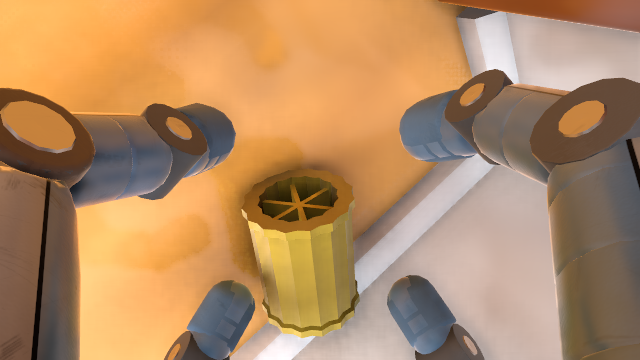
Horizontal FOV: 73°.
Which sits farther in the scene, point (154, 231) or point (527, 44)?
point (527, 44)

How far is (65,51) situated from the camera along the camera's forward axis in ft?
0.471

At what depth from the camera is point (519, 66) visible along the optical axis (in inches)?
9.03

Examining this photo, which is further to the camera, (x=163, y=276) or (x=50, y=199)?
(x=163, y=276)

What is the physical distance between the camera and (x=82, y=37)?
14.4 cm

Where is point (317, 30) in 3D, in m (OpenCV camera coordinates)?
(-0.001, -0.064, 0.187)

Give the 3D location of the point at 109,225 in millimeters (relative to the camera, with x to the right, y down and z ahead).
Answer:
(-85, 18, 176)

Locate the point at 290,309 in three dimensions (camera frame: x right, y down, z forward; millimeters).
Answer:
(-13, 59, 197)

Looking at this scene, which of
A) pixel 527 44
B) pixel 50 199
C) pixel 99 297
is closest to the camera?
pixel 50 199

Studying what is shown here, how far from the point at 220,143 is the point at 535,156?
9.1 cm

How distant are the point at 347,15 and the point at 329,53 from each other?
0.018 metres

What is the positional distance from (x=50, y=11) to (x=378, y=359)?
199 mm

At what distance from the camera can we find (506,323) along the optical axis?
0.200 metres

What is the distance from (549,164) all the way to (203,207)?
14.8cm

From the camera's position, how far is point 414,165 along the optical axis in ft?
0.840

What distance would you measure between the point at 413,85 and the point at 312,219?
99 mm

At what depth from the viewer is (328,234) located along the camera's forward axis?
17.7 cm

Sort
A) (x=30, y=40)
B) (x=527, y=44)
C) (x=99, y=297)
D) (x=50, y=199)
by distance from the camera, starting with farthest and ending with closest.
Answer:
(x=527, y=44) > (x=99, y=297) > (x=30, y=40) > (x=50, y=199)

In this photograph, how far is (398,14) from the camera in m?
0.205

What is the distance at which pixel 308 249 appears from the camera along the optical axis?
176 mm

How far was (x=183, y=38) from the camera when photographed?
16.1 cm

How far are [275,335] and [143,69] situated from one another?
156 millimetres

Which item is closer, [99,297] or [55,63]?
[55,63]
